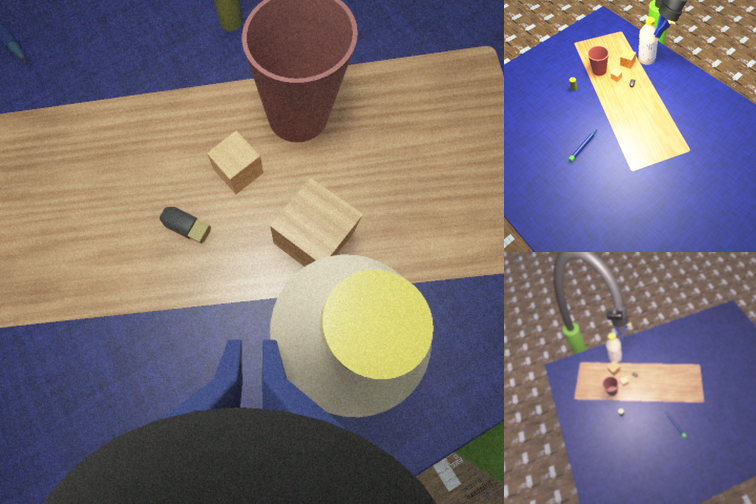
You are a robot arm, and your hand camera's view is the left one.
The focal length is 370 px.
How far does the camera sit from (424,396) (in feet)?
0.850

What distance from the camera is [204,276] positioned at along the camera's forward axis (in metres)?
0.299

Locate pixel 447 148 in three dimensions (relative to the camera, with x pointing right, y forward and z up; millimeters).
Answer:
(162, 303, 86)

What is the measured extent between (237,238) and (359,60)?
0.199 m

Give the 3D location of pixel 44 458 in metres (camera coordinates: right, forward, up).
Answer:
(-0.152, 0.278, -0.151)

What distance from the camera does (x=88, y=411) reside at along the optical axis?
0.929 ft

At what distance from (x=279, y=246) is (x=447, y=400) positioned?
0.532 ft

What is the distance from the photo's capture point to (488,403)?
253mm

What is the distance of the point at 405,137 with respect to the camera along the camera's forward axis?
31.0cm

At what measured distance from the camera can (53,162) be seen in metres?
0.342

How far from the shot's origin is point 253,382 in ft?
0.901

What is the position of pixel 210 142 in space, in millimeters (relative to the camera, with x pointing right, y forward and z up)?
(-36, 329, 97)

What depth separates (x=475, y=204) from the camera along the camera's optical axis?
289 mm

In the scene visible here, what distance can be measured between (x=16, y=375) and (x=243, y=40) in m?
0.300

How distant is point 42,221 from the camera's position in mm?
328

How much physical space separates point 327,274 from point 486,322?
0.192 meters

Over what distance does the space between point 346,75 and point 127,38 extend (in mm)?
216
